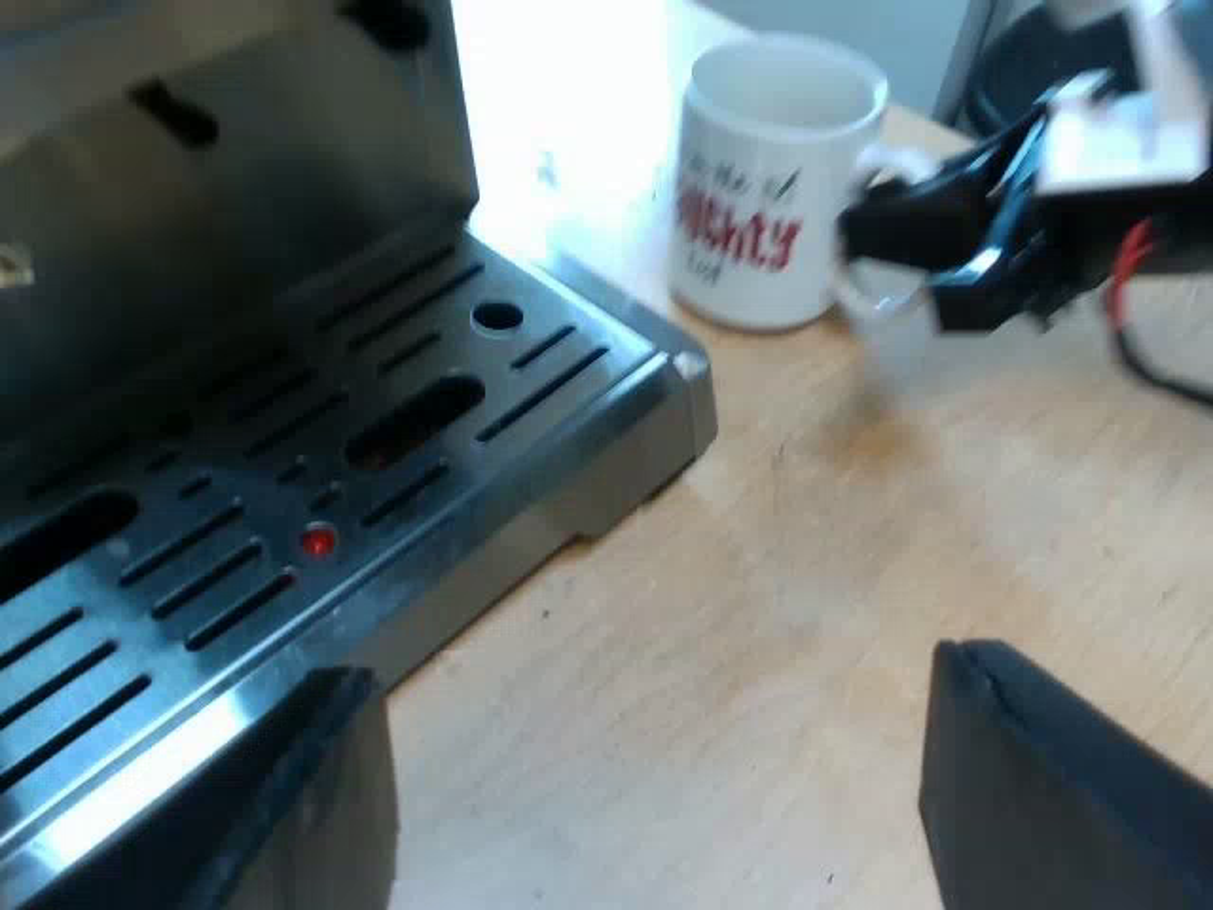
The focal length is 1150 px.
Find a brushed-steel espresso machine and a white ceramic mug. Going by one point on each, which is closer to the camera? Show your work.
Brushed-steel espresso machine: pixel (228, 211), depth ≈ 36.8 cm
White ceramic mug: pixel (768, 181), depth ≈ 45.0 cm
Compare the depths: 36.8 < 45.0
Closer: brushed-steel espresso machine
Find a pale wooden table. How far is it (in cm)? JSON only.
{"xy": [760, 626], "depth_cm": 40.8}
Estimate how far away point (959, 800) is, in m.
0.110
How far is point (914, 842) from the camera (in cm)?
36.0
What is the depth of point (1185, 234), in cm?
36.1
